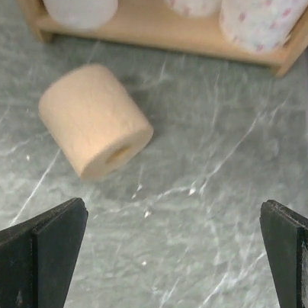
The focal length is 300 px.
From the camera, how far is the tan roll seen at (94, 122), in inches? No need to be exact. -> 14 inches
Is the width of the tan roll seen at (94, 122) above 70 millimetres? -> yes
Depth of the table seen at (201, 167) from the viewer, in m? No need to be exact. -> 0.46 metres
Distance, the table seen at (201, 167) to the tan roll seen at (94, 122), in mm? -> 180 millimetres
